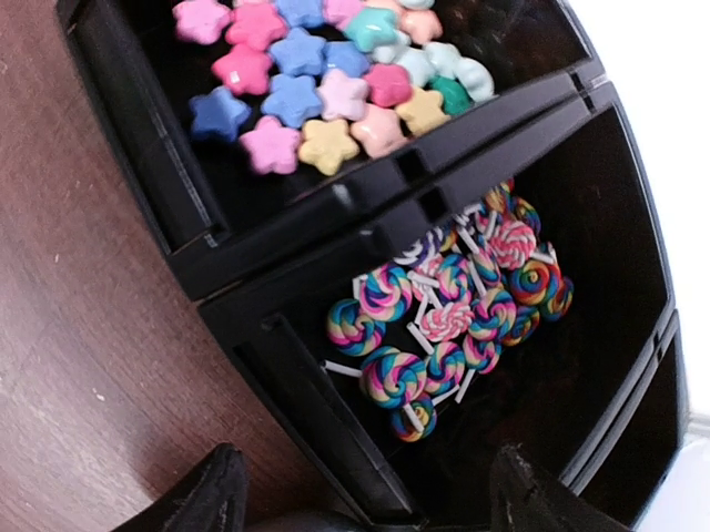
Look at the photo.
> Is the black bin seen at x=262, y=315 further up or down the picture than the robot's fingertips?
up
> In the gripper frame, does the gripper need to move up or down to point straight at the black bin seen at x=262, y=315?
up
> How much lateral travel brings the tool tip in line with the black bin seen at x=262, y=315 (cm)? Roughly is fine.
3 cm to the left
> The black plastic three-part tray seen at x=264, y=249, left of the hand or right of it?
left
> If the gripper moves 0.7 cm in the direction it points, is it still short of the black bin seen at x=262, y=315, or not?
yes
